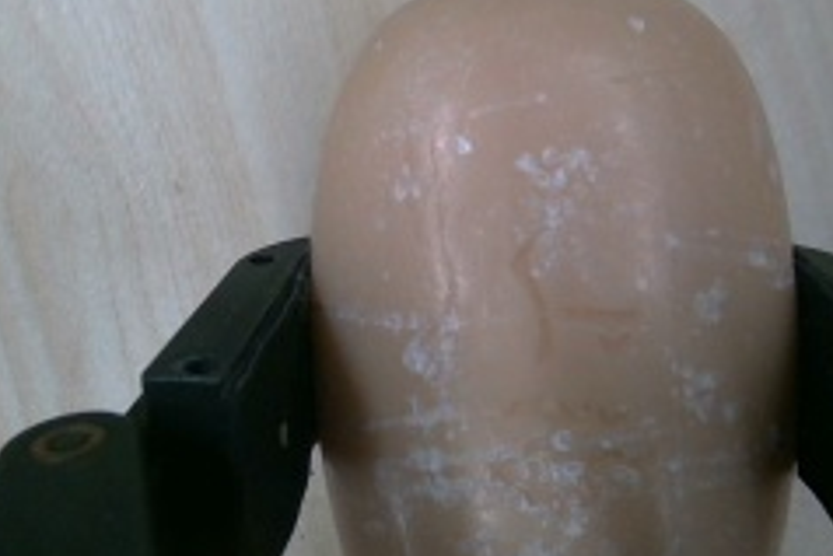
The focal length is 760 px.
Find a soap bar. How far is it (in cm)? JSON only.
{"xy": [558, 305], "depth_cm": 7.2}
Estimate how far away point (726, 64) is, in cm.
8.2
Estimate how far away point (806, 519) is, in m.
0.13
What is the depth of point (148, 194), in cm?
12.6
